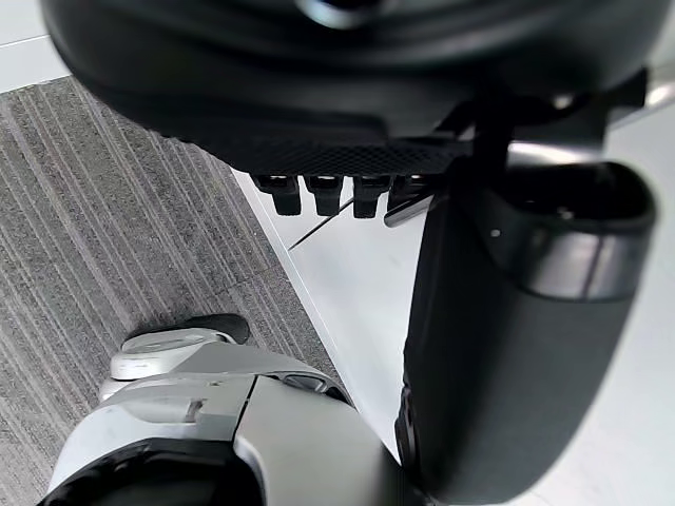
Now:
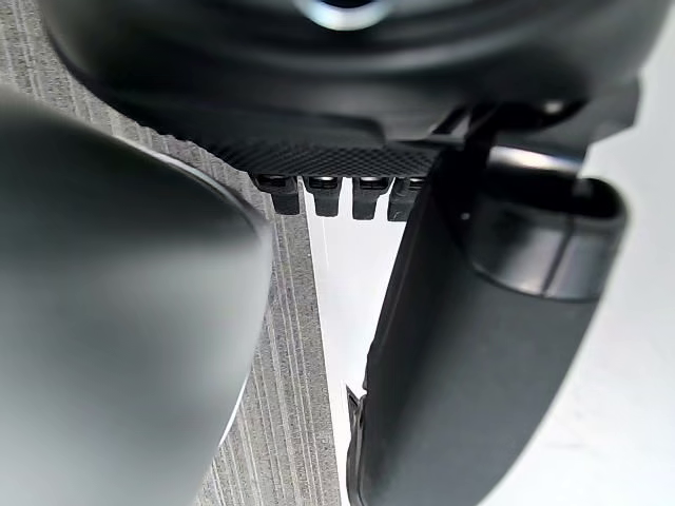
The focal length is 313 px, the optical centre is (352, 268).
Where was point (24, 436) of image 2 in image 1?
out of view
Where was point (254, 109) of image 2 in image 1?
on the gripper
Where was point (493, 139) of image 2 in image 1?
on the gripper
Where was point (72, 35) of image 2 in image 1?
on the gripper
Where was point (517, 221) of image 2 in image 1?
on the gripper
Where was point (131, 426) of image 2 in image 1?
out of view
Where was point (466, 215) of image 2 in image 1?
on the gripper
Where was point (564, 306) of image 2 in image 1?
on the gripper
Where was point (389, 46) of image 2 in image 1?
on the gripper
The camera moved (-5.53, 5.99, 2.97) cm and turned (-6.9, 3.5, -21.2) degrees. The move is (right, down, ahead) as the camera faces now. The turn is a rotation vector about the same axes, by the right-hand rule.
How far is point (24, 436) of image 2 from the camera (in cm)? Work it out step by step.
Match in image 1: out of view, so can't triangulate
Depth ≈ 4.6 cm
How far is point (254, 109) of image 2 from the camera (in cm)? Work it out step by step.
Match in image 1: it moves with the camera, so can't triangulate
Depth ≈ 4.9 cm
